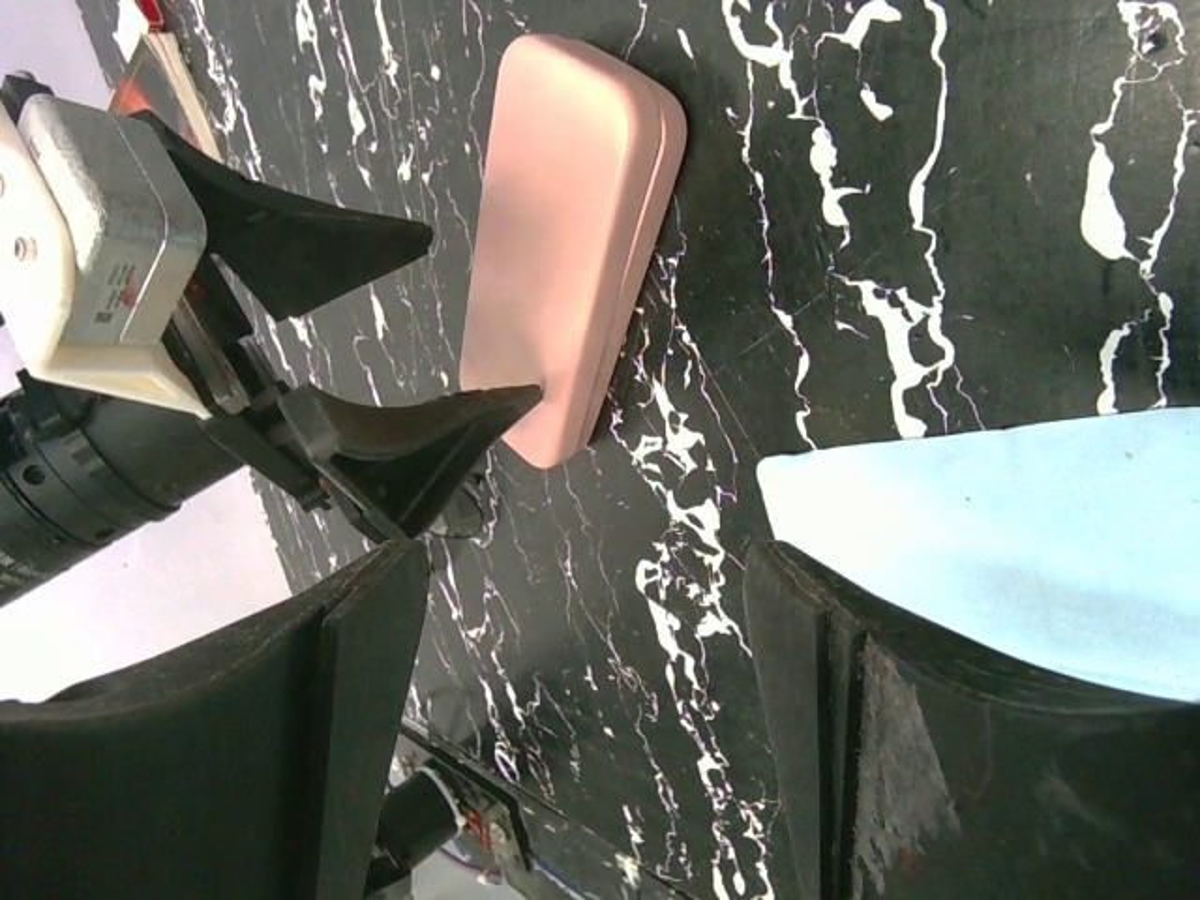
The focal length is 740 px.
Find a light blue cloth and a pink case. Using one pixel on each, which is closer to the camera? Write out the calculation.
Light blue cloth: at (1043, 542), depth ≈ 20.7 cm
Pink case: at (585, 145), depth ≈ 24.1 cm
Comparison: 20.7 < 24.1
Closer: light blue cloth
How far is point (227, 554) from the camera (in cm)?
77.8
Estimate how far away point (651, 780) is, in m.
0.400
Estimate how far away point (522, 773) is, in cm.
52.2
